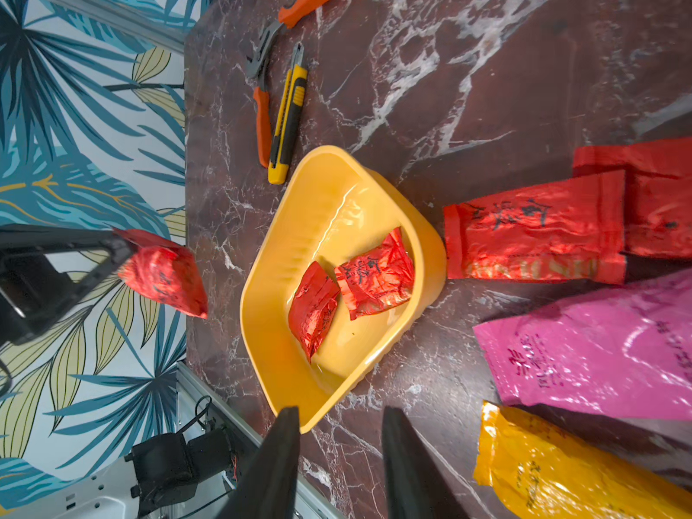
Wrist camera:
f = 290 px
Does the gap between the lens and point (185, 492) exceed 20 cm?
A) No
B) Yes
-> B
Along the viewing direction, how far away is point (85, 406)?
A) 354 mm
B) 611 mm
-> B
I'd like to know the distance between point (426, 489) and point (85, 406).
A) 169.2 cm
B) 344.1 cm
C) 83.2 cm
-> C
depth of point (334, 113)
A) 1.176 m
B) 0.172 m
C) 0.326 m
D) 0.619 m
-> C
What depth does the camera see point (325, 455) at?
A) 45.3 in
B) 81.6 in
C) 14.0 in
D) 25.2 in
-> C
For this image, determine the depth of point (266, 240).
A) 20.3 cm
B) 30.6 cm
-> B
